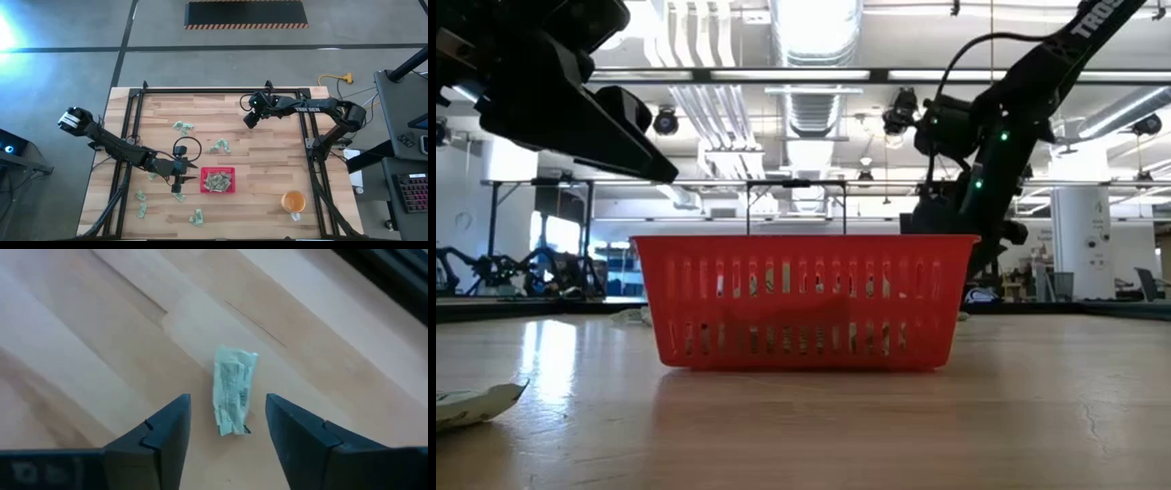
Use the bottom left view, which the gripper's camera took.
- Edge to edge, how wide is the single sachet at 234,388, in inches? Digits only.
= 1.0
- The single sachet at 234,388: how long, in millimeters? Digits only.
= 61
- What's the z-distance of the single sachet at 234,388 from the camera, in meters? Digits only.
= 0.149
